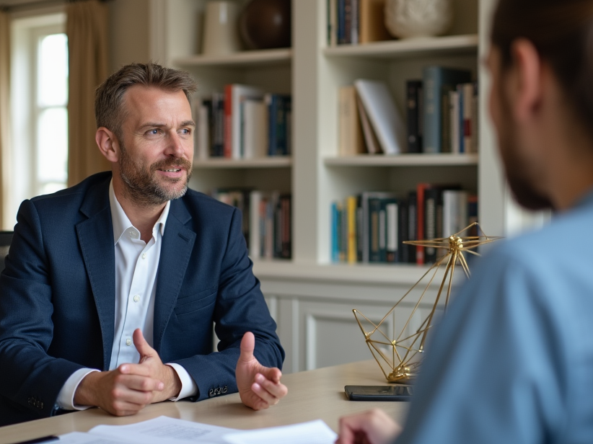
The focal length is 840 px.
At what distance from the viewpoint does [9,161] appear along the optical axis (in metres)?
5.57

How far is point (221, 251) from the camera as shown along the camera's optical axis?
2.07 metres

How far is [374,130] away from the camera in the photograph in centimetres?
339

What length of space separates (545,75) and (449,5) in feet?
8.54

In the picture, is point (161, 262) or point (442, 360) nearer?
point (442, 360)

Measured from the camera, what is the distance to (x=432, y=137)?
3.22 m

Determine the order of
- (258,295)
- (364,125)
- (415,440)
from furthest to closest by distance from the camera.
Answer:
(364,125), (258,295), (415,440)

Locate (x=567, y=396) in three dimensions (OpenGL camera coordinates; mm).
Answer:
(199, -128, -618)

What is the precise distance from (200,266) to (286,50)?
5.69ft

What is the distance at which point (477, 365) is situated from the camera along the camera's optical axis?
0.63 metres

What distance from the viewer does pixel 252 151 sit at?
3.72 m

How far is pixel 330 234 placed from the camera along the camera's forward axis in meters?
3.46

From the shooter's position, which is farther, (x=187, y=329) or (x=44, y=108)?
(x=44, y=108)

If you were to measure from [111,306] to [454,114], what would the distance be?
1.73 meters

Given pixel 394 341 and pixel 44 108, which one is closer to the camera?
pixel 394 341

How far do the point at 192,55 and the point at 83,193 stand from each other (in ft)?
6.43

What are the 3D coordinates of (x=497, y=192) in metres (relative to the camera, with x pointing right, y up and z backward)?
(0.71, 0.11, -2.99)

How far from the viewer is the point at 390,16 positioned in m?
3.23

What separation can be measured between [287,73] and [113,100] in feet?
5.99

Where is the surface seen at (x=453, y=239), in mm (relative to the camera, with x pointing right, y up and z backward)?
(318, -36, -1705)

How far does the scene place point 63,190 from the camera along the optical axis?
7.05 feet

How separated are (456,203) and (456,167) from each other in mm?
308

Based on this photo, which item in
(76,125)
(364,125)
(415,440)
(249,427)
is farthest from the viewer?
(76,125)
